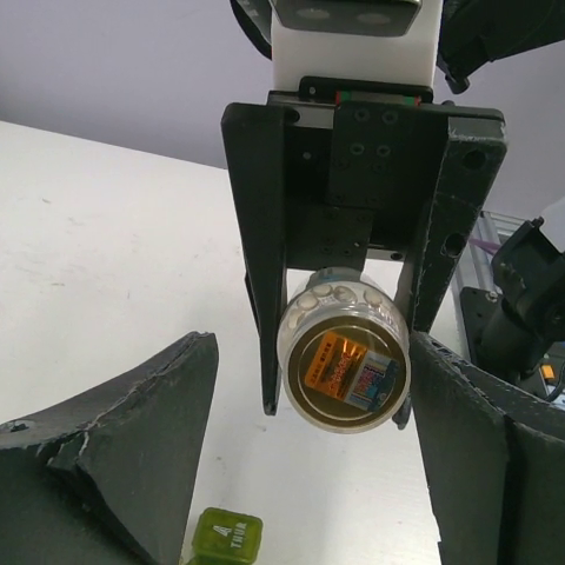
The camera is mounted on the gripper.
Could you tell me whether the orange inner label at (338, 358) would fit into a gap 2.5 centimetres wide? (yes/no)
=> Yes
